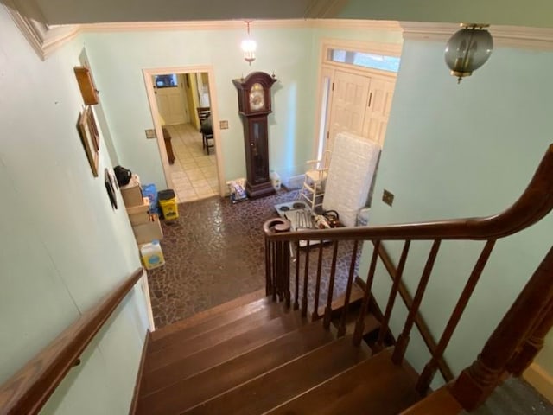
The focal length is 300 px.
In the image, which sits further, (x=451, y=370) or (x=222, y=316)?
(x=222, y=316)

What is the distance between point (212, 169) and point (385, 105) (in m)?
3.66

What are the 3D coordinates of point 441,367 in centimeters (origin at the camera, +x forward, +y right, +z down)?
(211, 115, 111)

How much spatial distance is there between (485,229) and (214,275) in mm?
3172

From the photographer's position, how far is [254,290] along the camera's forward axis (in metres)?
3.40

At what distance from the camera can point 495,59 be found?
163 centimetres

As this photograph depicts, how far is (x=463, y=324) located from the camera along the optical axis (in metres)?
2.02

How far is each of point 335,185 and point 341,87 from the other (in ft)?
4.74

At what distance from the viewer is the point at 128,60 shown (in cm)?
381

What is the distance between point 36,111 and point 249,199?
13.2 ft

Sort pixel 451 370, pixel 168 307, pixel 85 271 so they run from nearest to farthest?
pixel 85 271
pixel 451 370
pixel 168 307

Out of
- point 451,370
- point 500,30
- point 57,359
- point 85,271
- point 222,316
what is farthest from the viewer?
point 222,316

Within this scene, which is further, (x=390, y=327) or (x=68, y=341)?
(x=390, y=327)

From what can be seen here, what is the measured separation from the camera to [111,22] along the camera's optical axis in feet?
3.54

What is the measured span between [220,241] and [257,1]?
335 cm

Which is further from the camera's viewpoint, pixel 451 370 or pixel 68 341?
pixel 451 370

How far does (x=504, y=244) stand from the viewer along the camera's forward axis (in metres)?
1.74

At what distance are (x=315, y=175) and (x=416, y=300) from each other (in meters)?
3.69

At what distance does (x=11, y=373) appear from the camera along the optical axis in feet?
2.21

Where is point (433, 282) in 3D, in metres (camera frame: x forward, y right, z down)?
(2.24, 1.16, 0.55)

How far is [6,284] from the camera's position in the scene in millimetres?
701

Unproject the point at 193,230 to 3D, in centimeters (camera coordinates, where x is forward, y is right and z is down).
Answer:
(441, -121, 33)

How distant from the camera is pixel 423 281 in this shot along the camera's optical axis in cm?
109
